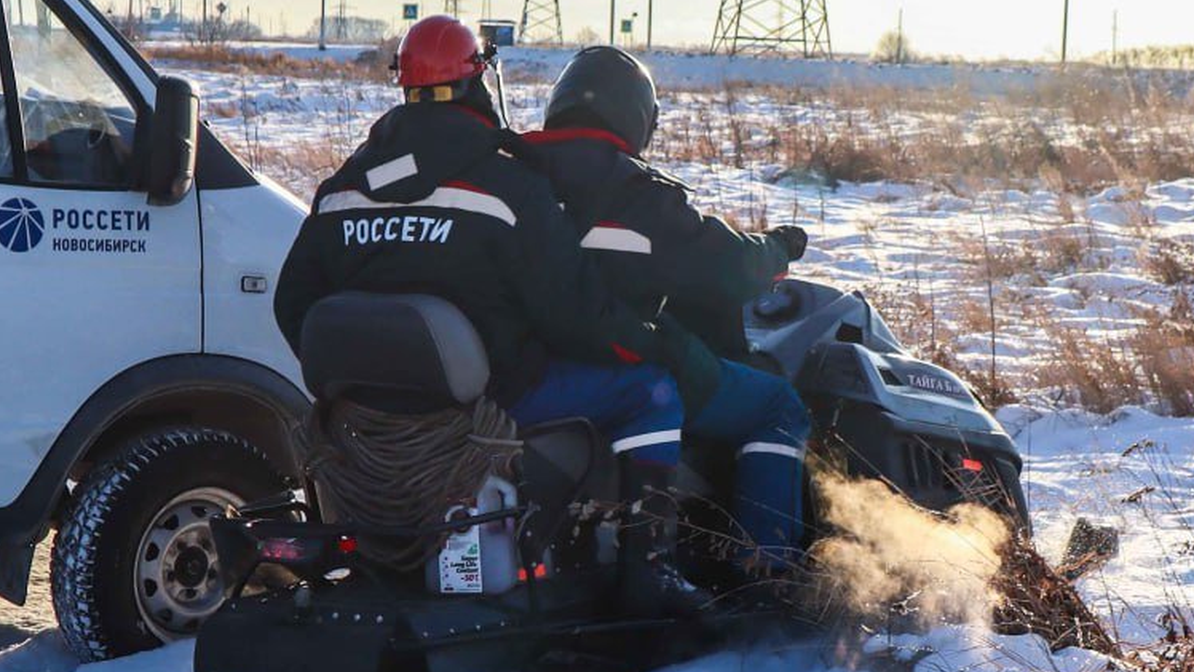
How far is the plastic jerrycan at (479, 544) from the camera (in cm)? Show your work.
Edge pixels: (492, 475), (492, 593)
Actual size ≈ 30.9 cm
Apparent size = 593 - 475 = 118 px
Focal length ≈ 1750 px
Distance from the camera = focal length · actual size / apparent size = 1750 · 30.9 / 118 = 458.3 cm
